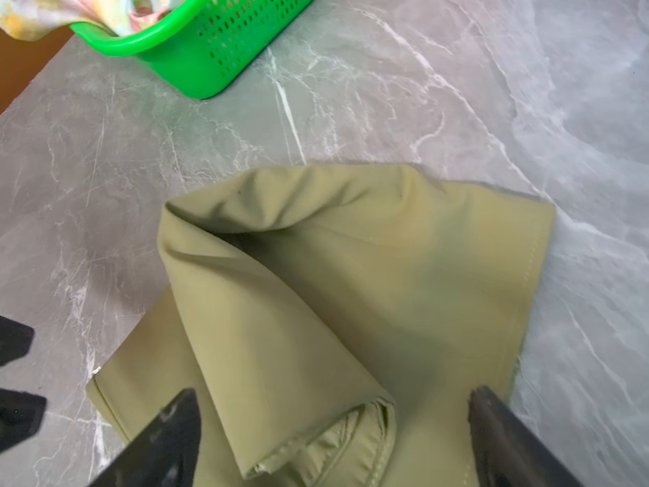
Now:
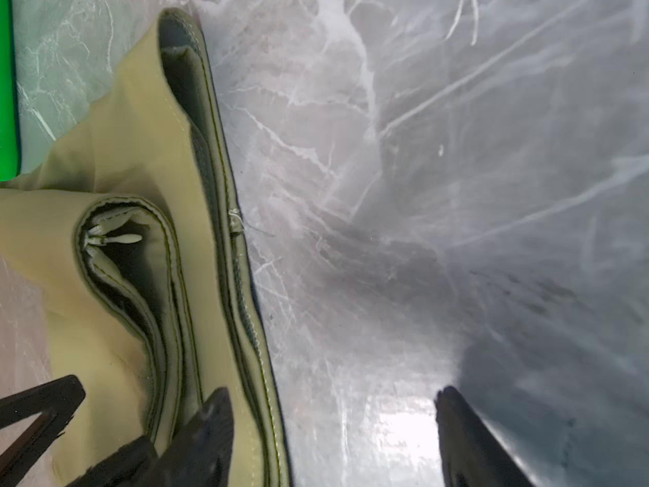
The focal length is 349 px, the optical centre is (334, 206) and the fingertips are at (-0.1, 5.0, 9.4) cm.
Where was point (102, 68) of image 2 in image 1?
[404, 141]
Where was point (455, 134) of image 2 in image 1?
out of view
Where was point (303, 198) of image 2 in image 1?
[597, 403]
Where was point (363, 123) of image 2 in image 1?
out of view
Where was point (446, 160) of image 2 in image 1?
out of view
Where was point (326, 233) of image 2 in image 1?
[609, 443]
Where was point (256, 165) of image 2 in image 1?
[556, 344]
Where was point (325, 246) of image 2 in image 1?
[604, 451]
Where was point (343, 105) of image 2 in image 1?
out of view
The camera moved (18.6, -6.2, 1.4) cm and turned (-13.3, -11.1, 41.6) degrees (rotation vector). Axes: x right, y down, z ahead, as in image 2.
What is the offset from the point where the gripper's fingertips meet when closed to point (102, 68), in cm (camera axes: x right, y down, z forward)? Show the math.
In image 1: (404, 141)
Lens distortion: small
Corrected for the turn = (404, 141) rotated by (13.3, 11.1, -41.6) degrees = (380, -7)
Shift in x = 380 - 102 = 278 px
Pixels from centre = 380 - 334 = 46 px
Depth = (focal length * move right - pixels from centre * move ahead) / shift = (349 * 18.6 - 46 * 1.4) / 278 = (6491.4 - 64.4) / 278 = 6427 / 278 = 23.1 cm
Right of the camera ~ -15.3 cm
Down from the camera ~ -8.5 cm
Offset = (right, down, depth) - fingertips = (-15.3, -8.5, 23.1) - (-0.1, 5.0, 9.4) = (-15.2, -13.5, 13.7) cm
Between the fingers? no
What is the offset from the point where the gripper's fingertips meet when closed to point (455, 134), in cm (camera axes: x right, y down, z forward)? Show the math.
In image 1: out of view, so can't triangulate
Depth ~ 9.8 cm
Right of the camera = (x - centre x) * depth / focal length = (455 - 334) * 9.8 / 349 = 3.4 cm
Down from the camera = (y - centre y) * depth / focal length = (134 - 206) * 9.8 / 349 = -2.0 cm
Offset = (right, down, depth) - fingertips = (3.4, -2.0, 9.8) - (-0.1, 5.0, 9.4) = (3.5, -7.0, 0.4) cm
Between the fingers? no
